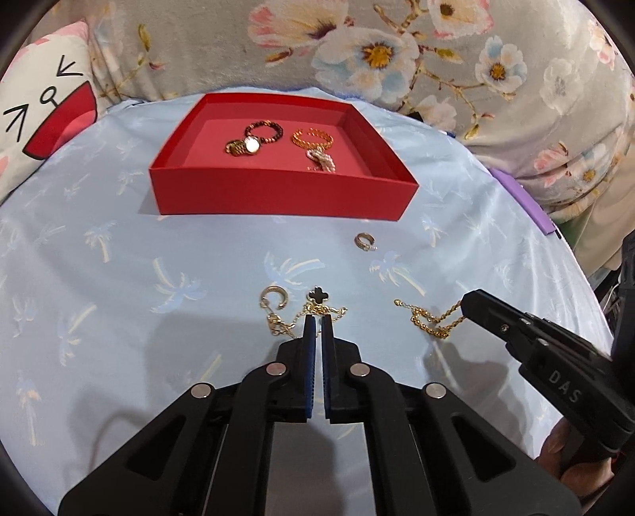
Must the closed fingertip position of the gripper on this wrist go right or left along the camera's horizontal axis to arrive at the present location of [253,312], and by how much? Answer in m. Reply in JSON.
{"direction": "left", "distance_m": 0.041}

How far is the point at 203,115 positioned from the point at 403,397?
396 mm

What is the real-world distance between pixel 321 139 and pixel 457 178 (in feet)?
0.846

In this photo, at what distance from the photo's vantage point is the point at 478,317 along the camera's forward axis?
0.126 m

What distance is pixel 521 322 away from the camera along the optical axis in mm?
94

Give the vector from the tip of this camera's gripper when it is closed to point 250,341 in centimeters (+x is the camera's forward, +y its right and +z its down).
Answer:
(0.6, -4.0, 1.5)

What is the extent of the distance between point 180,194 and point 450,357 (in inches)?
9.83

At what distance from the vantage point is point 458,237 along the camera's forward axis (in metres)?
0.260

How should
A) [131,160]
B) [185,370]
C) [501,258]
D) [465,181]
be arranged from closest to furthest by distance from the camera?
[185,370]
[131,160]
[501,258]
[465,181]

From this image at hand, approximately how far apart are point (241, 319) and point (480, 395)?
18.7 cm

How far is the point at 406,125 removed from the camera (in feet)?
1.380

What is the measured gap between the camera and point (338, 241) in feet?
0.686

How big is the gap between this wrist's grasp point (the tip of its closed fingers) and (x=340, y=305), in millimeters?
41

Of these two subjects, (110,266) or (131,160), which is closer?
(110,266)

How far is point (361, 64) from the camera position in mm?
378

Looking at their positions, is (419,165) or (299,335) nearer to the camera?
(299,335)

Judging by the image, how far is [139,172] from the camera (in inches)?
8.45

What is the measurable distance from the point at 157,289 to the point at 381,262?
0.177m

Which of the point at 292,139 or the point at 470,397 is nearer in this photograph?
the point at 470,397

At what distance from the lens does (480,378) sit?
0.480 ft

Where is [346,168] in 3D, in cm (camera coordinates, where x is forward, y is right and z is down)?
(29.4, 3.7, -11.3)

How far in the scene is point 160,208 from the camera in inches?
7.00

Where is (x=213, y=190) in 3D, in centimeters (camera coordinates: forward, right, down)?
(17.9, -8.4, -5.4)

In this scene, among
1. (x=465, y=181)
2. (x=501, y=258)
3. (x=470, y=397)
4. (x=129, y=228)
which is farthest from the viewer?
(x=465, y=181)

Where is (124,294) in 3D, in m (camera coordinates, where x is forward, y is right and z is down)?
(0.129, -0.134, 0.025)

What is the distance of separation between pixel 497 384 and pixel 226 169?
281 mm

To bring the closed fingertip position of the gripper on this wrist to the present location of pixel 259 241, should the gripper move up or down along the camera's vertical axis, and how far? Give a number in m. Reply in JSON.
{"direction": "up", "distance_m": 0.048}
